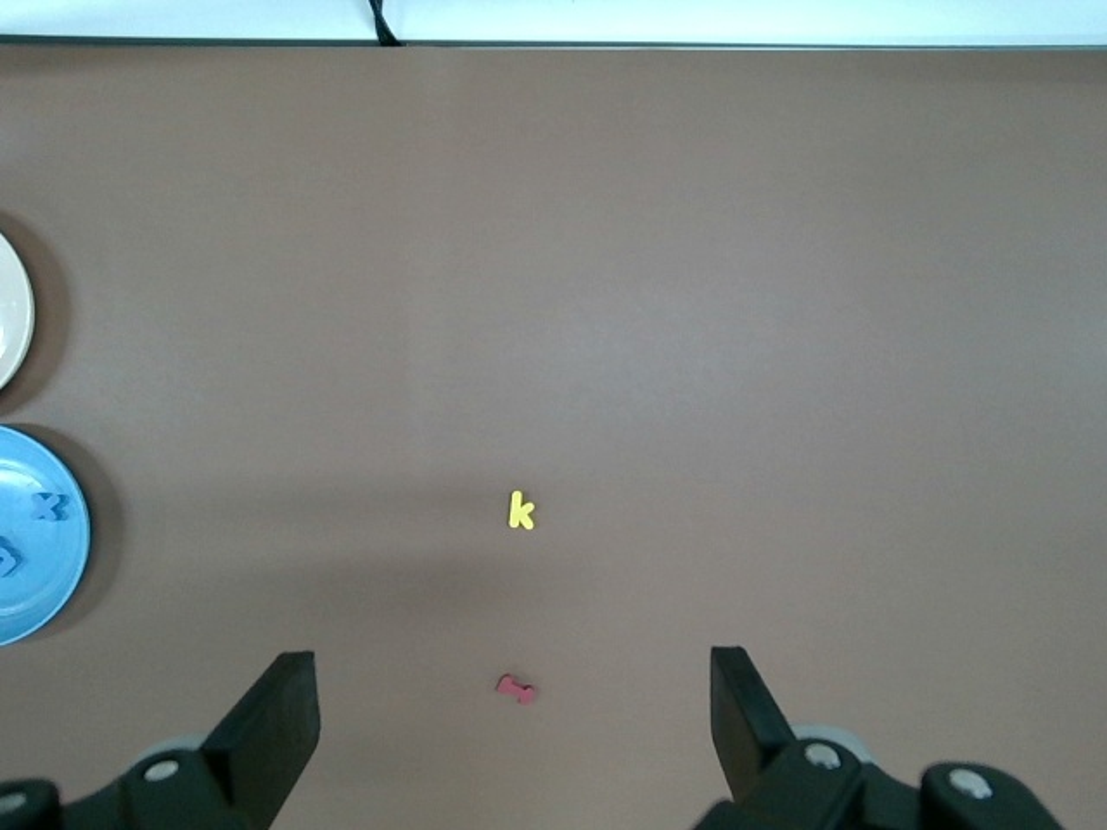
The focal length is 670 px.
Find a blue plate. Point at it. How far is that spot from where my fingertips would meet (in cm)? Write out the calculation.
Where the fingertips would meet: pixel (513, 661), depth ≈ 16.4 cm
Blue plate: pixel (44, 510), depth ≈ 59.7 cm
Ahead = object depth - fingertip depth = 59.7 - 16.4 = 43.3 cm
Right of the fingertips ≈ -45.2 cm
Down from the fingertips ≈ 2.4 cm
Distance = √(ahead² + right² + down²) = √(43.3² + (-45.2)² + 2.4²) = 62.6 cm
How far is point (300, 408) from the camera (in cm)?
60.4
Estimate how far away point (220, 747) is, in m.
0.11
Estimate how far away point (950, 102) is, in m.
0.61
